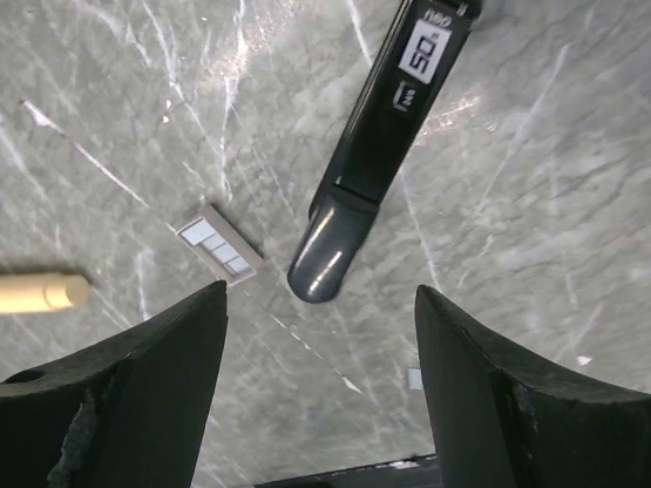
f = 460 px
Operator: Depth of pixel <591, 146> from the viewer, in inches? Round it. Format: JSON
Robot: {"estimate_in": 8}
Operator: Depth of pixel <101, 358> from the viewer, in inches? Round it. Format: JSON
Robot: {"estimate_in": 3}
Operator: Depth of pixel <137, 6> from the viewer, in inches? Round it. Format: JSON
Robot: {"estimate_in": 9}
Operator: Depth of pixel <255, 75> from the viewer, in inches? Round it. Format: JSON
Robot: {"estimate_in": 9}
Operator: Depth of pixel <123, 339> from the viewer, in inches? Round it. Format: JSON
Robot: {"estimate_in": 4}
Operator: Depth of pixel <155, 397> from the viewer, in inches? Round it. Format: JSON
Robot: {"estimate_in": 4}
